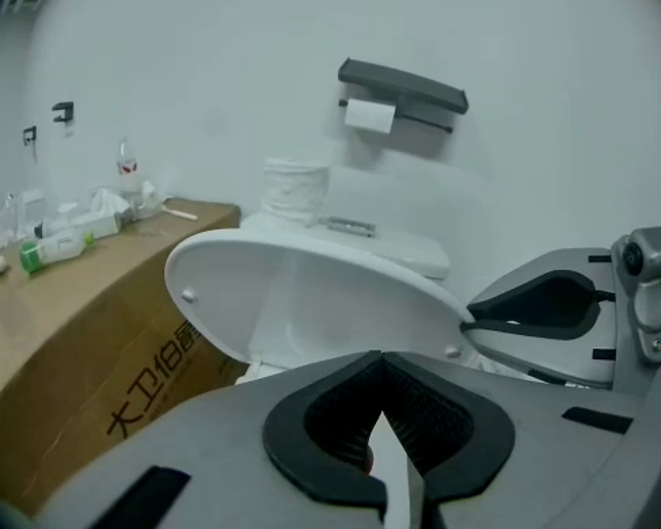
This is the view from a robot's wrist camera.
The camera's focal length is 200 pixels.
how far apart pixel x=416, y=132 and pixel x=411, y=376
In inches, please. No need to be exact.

21 inches

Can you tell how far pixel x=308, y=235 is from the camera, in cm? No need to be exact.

32 centimeters

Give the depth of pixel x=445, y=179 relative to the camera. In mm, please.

461 millimeters

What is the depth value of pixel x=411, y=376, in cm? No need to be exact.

8 centimeters

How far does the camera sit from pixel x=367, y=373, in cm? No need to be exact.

9 centimeters

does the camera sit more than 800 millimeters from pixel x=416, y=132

no

